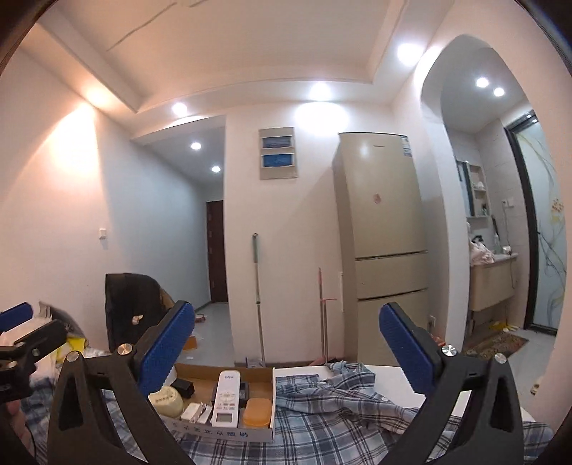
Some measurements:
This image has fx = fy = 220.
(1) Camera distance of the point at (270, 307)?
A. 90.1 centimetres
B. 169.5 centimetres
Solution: B. 169.5 centimetres
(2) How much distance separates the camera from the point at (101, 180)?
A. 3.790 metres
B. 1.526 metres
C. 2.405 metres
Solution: B. 1.526 metres
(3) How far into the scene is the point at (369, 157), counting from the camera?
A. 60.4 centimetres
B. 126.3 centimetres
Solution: B. 126.3 centimetres
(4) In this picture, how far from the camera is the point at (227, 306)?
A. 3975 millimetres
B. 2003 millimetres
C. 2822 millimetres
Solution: A. 3975 millimetres
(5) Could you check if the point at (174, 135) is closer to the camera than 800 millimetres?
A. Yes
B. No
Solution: B. No
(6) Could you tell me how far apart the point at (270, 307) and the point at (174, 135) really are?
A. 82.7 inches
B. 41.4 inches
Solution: A. 82.7 inches
